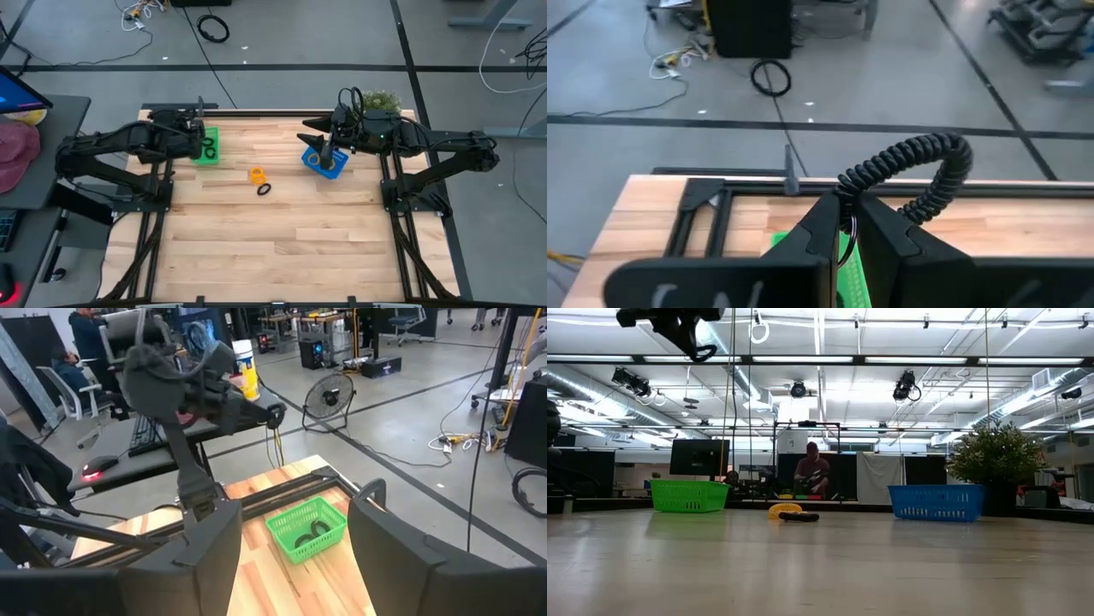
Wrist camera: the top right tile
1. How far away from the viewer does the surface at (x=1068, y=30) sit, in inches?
90.7 inches.
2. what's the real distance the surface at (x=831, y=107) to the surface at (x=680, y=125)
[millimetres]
1005 millimetres.
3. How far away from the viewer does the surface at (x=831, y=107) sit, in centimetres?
195.7 centimetres.
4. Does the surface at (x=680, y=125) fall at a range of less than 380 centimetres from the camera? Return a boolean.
True
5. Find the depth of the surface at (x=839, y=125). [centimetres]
184.5 centimetres.
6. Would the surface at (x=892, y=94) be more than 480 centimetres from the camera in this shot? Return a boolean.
False
